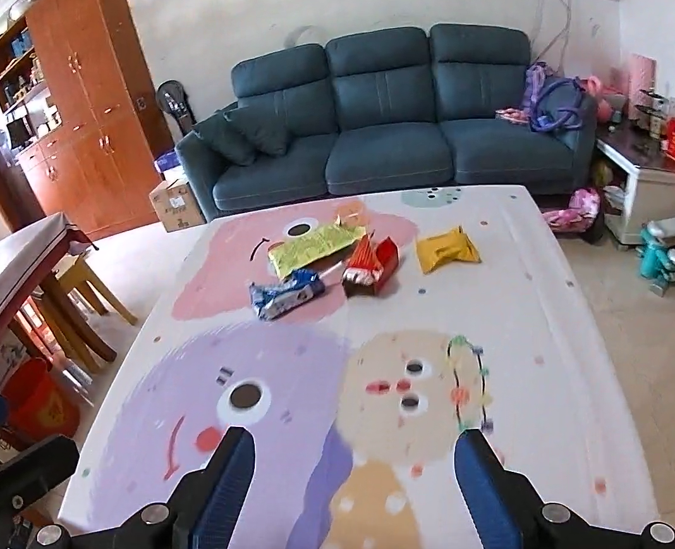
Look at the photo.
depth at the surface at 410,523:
0.27m.
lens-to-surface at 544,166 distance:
1.69m.
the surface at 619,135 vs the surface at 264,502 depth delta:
1.34m.
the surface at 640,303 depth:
1.23m.
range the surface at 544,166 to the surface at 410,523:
1.88m.
